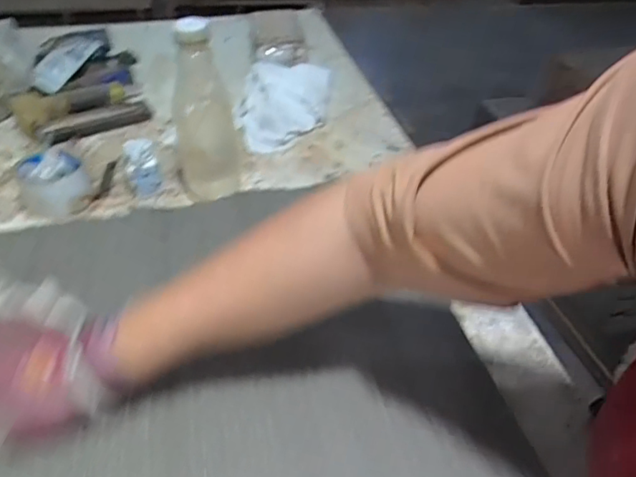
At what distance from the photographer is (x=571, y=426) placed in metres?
0.447

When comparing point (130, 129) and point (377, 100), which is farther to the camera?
point (377, 100)

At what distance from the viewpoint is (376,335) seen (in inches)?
17.15

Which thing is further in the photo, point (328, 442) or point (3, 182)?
point (3, 182)

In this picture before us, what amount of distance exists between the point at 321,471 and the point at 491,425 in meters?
0.124

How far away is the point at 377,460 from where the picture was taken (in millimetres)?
359

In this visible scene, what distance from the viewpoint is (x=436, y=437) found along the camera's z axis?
1.212 ft

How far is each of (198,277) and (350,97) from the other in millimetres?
664

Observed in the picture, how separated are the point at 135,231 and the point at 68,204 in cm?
22.2

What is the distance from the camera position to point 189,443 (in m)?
0.361

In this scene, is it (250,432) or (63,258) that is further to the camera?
(63,258)

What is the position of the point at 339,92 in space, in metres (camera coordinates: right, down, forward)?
(0.037, -0.259, 0.932)

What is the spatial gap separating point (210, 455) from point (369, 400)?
0.118 m

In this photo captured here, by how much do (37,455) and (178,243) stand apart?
0.238 metres

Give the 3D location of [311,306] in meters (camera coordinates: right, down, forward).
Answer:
(-0.004, 0.045, 0.347)

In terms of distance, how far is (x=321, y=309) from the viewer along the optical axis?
1.144ft

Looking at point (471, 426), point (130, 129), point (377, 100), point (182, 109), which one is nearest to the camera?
point (471, 426)

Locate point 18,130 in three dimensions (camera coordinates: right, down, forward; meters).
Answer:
(-0.486, -0.175, 0.867)

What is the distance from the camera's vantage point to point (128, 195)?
28.16 inches

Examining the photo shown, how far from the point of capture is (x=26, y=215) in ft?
2.274

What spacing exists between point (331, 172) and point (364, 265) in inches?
18.14

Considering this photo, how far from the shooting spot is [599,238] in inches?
8.29

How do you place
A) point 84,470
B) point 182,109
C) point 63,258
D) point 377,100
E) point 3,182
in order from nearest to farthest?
point 84,470, point 63,258, point 182,109, point 3,182, point 377,100
